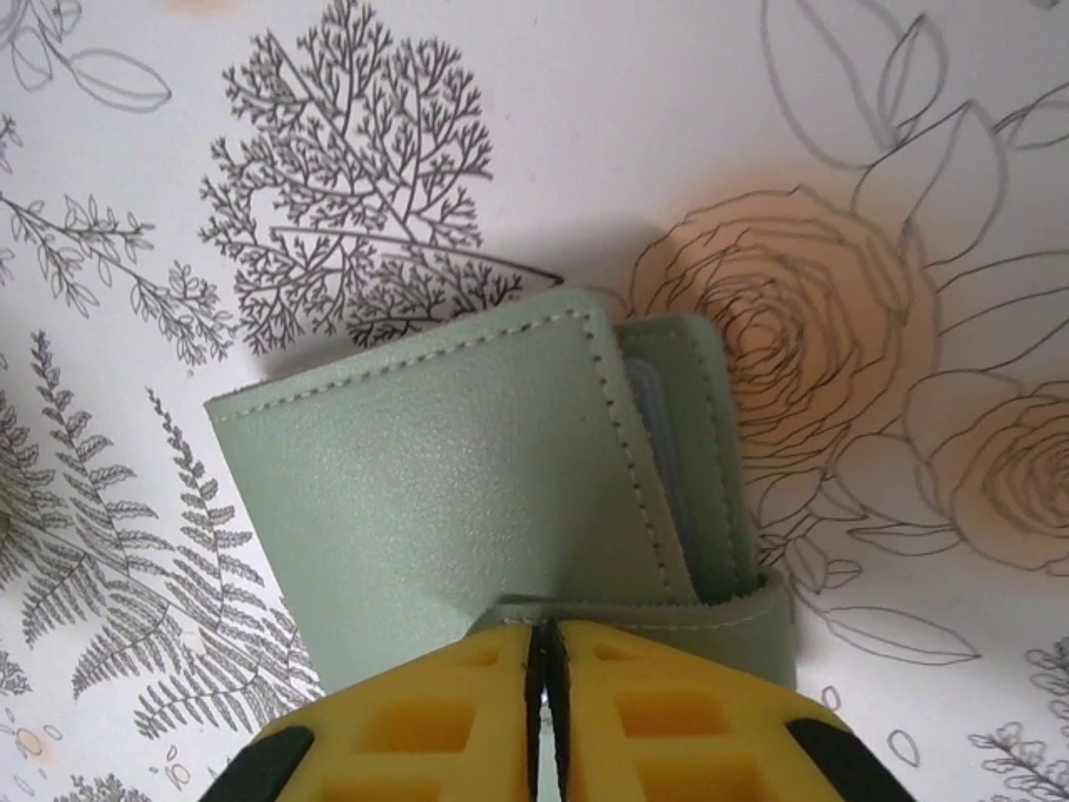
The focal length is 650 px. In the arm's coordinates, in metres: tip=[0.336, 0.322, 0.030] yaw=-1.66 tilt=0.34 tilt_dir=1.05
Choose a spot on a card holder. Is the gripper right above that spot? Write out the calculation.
Card holder: pixel (435, 485)
Where the gripper would land: (579, 581)
Offset right in the picture ≈ -0.018 m
Offset up in the picture ≈ 0.022 m
Picture right, in the arm's axes = (cos(yaw), sin(yaw)) = (cos(-1.66), sin(-1.66)) = (-0.089, -0.996)
Picture up, in the arm's axes = (-sin(yaw), cos(yaw)) = (0.996, -0.089)
Move = offset right · picture right + offset up · picture up = -0.018 · (-0.089, -0.996) + 0.022 · (0.996, -0.089) = (0.024, 0.016) m
Goal = tip + move = (0.336, 0.322) + (0.024, 0.016) = (0.360, 0.338) m
Length of the move = √(0.024² + 0.016²) = 0.029 m
Lined up (within 0.02 m)? 0.029 ≥ 0.02, so no
